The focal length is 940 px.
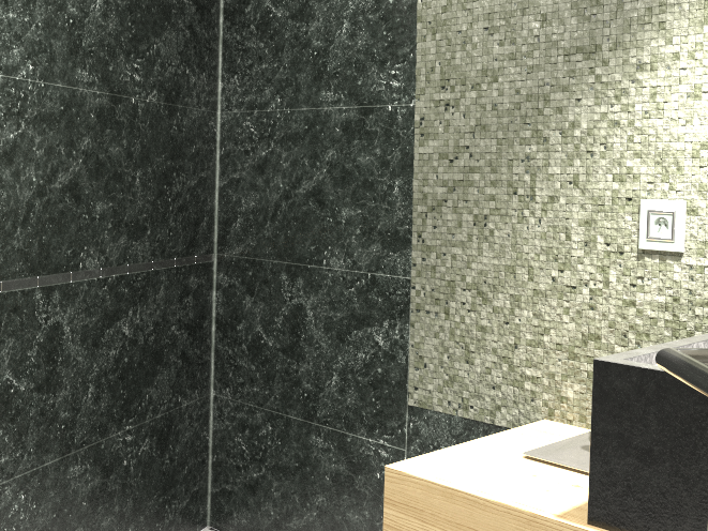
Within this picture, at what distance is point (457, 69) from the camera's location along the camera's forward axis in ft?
9.13

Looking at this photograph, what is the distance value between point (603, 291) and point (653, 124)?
0.46m

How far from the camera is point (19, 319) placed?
2678 mm

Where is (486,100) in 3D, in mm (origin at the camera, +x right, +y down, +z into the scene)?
(391, -486, 2708)

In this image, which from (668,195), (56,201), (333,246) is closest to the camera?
(668,195)

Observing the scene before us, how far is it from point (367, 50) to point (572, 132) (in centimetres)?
86

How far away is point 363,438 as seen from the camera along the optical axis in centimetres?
315

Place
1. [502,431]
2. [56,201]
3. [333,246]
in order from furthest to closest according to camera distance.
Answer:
[333,246]
[56,201]
[502,431]

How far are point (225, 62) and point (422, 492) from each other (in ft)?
6.88

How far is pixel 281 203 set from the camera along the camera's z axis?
134 inches

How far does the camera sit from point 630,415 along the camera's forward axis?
68.1 inches

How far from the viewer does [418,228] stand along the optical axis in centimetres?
293

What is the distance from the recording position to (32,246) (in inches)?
107

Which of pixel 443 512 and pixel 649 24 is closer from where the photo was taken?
pixel 443 512

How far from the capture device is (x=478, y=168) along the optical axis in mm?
2745

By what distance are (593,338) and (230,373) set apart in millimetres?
1639

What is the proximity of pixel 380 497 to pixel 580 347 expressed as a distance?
95cm

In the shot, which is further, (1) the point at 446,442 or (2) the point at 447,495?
(1) the point at 446,442

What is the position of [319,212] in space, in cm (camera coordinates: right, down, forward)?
(-12, -18, 326)

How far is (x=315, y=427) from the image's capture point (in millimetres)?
3325

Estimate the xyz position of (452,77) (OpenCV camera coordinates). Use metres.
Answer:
(0.30, -0.57, 2.80)

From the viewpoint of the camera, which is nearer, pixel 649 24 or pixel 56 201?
pixel 649 24

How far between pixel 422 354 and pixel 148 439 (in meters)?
1.06
